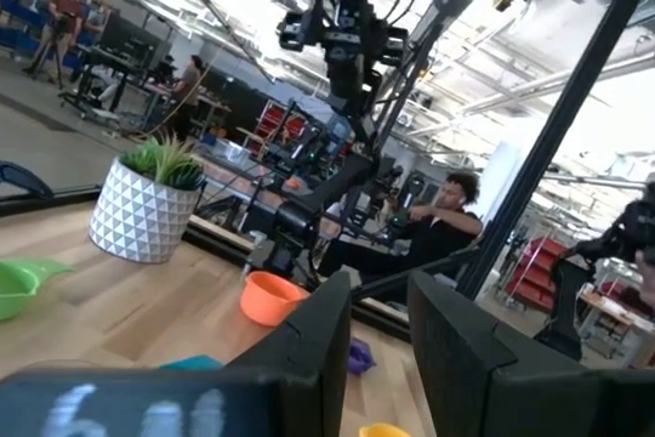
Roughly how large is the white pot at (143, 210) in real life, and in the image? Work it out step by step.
Real size ≈ 12.3 cm
Edges: (124, 257), (154, 182)
Apparent size = sqrt((154 - 124)^2 + (257 - 182)^2) = 81 px
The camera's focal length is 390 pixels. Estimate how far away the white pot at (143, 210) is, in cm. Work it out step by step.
Distance = focal length * real size / apparent size = 390 * 12.3 / 81 = 59.2 cm
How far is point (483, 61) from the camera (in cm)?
405.9
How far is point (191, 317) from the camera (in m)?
0.521
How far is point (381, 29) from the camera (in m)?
0.545
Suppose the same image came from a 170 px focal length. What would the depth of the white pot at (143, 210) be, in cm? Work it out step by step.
Distance = focal length * real size / apparent size = 170 * 12.3 / 81 = 25.8 cm
